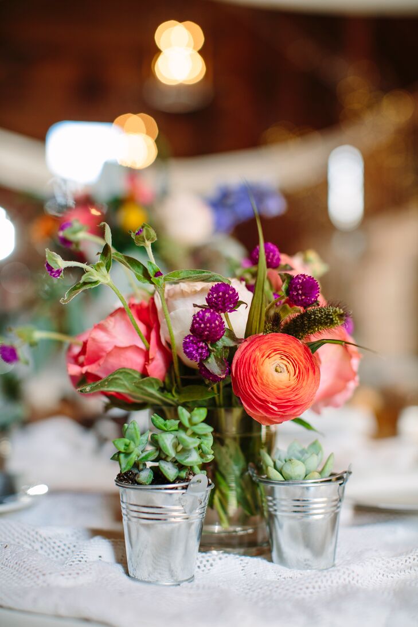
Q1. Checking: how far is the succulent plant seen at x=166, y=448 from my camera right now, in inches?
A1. About 21.7 in

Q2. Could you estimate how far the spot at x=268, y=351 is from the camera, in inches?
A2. About 21.6 in

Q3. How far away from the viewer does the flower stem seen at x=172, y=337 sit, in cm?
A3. About 57.7 cm

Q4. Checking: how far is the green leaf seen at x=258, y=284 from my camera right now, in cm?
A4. About 57.9 cm

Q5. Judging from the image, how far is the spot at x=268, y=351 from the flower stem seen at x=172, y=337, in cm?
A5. About 6.6 cm

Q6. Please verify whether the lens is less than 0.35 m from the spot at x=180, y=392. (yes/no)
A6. No

